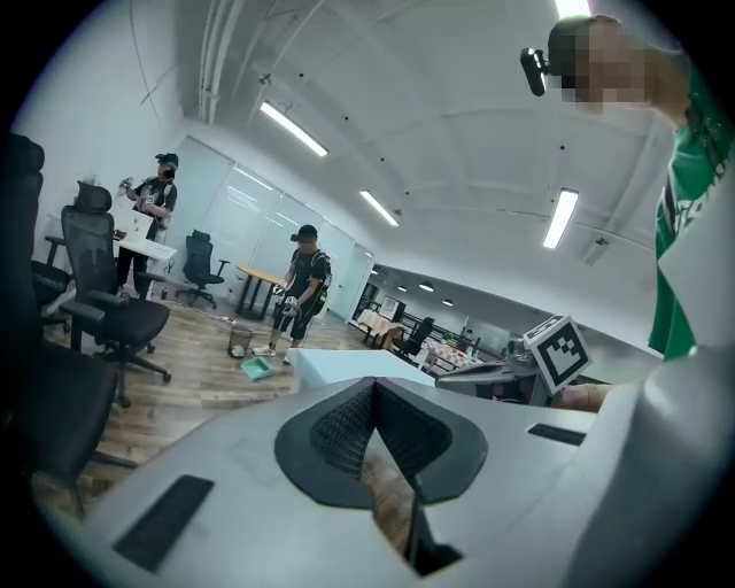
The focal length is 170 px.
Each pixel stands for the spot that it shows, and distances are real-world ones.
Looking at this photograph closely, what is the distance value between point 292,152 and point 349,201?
1814 mm

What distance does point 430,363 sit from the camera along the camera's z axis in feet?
10.570

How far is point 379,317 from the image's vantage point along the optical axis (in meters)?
3.605

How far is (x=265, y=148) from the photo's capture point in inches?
94.90

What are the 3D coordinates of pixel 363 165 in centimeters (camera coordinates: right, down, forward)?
(-15.0, -258.2, 305.0)

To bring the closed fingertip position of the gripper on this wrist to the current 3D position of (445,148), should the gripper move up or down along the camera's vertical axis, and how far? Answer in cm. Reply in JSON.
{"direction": "up", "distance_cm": 242.7}

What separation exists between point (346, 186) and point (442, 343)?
420.2 centimetres

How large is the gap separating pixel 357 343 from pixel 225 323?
256.6cm

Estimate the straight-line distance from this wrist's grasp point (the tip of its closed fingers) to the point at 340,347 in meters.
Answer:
3.180

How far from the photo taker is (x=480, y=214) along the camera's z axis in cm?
359.6

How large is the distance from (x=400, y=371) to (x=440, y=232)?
434.0 cm

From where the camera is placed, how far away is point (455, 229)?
4161 millimetres

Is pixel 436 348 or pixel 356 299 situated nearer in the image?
pixel 436 348

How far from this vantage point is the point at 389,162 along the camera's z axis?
3.025 m

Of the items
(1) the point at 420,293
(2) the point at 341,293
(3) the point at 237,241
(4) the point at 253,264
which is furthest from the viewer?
(1) the point at 420,293

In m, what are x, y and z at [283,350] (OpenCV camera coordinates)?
(-1.136, 0.748, 2.048)

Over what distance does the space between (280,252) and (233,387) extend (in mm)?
2854

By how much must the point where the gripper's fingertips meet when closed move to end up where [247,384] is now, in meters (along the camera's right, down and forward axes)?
(-1.051, 0.717, 1.077)

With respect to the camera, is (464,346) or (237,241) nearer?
(237,241)

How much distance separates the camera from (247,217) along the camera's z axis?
8.675ft

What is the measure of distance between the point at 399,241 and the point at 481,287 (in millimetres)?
2694

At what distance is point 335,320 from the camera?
4911 millimetres

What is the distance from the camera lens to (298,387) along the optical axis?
0.712 meters

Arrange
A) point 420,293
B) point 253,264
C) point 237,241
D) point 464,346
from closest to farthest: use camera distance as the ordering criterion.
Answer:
point 237,241
point 253,264
point 464,346
point 420,293

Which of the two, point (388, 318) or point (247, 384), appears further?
point (388, 318)

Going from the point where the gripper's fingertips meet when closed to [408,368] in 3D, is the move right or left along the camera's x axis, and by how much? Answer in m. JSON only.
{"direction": "right", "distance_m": 0.253}

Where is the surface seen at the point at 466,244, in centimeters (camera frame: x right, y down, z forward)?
(239.6, -123.2, 393.3)
